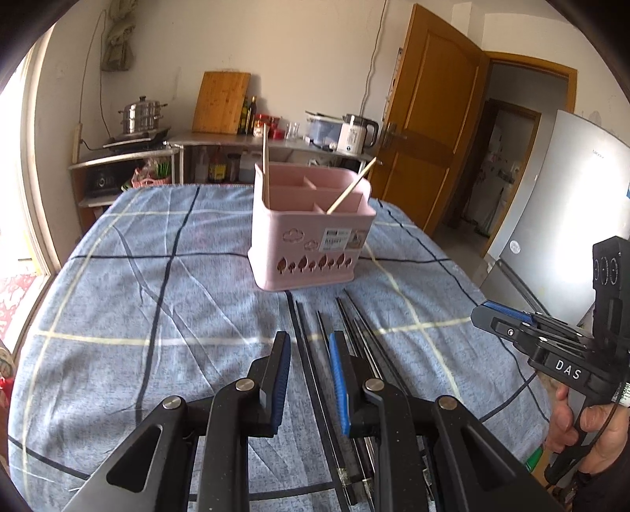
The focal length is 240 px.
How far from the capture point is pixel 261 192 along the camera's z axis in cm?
25.8

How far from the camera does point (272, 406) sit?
0.07 metres

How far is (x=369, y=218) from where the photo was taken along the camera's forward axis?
0.30 metres

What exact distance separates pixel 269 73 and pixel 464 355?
5.680 feet

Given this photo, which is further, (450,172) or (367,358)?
(450,172)

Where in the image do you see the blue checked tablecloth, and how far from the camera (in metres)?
(138,283), 0.260 metres

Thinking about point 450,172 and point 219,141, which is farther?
point 450,172

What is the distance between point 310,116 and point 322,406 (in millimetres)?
1516

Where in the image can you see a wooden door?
(425, 130)

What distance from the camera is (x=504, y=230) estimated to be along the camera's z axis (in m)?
2.11

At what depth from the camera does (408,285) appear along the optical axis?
37.3cm

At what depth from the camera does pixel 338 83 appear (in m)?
1.27

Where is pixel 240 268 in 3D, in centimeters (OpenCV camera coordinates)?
(-10.0, -1.1, 32.9)

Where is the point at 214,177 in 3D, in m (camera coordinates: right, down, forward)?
(-0.627, -0.636, 1.380)

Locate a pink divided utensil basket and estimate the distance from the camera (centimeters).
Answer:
(311, 244), 29.2 centimeters

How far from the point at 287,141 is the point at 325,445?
147.9 cm

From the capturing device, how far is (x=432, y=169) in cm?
148.6

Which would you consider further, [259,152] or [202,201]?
[259,152]

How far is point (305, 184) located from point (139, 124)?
1290 mm

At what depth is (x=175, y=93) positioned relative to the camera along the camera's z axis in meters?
1.04
